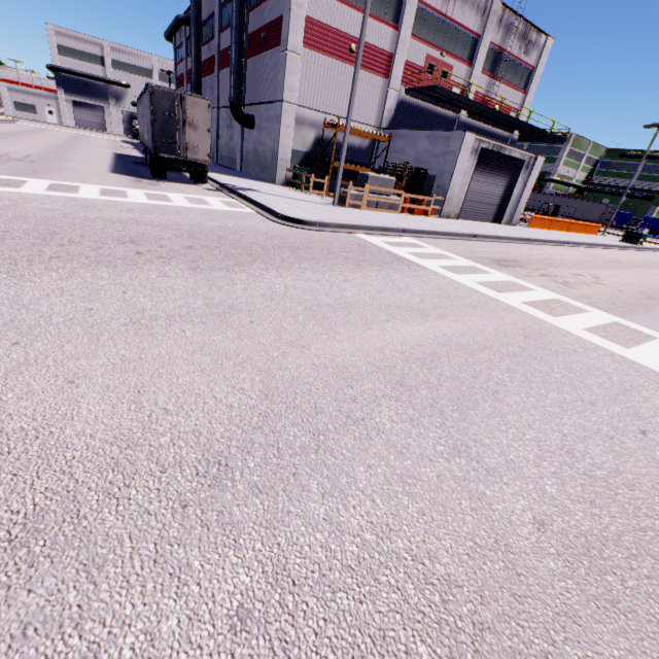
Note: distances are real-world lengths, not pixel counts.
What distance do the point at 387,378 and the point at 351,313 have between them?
1.86m

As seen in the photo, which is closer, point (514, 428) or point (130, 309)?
point (514, 428)

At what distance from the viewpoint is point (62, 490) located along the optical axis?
219 cm

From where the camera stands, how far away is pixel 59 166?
15297 millimetres

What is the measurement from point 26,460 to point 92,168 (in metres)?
19.5

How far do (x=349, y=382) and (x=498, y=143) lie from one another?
934 inches

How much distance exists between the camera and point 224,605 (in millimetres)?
1786

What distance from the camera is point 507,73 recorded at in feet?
94.4

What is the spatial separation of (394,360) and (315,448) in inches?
77.8

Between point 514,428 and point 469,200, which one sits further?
point 469,200

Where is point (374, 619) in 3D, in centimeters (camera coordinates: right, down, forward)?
(25, 162, 185)

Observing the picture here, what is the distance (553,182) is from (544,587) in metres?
84.2

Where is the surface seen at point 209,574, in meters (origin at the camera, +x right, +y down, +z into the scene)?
(-0.69, 1.41, 1.91)

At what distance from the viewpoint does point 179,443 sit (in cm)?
268

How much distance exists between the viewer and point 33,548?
1.87m

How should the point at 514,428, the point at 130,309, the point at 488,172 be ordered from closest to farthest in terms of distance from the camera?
the point at 514,428 < the point at 130,309 < the point at 488,172

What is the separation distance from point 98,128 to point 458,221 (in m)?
77.6

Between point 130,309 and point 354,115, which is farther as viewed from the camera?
point 354,115

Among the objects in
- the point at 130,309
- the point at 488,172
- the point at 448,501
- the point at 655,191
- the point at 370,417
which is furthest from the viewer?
the point at 655,191

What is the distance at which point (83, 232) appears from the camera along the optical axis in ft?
23.5

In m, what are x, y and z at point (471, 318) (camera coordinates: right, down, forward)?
(2.76, -0.21, 6.42)

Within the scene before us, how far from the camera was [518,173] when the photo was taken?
23.4 meters

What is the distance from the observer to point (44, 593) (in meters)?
1.71
